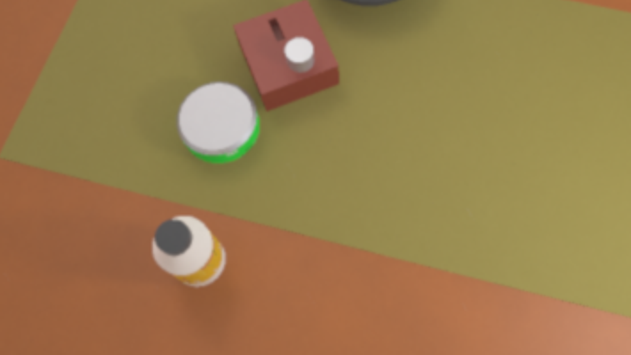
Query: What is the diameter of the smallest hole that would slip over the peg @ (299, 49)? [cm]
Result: 2.9 centimetres
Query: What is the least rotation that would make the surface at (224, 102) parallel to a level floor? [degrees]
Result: 0 deg
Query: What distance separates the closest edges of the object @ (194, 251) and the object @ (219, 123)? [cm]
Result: 7.7 centimetres
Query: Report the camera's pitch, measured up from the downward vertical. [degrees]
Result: 19 deg
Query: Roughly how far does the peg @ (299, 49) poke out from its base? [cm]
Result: 2.3 centimetres
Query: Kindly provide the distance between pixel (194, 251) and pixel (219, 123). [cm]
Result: 15.4 centimetres
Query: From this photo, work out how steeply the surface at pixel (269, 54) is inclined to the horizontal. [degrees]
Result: 0 deg
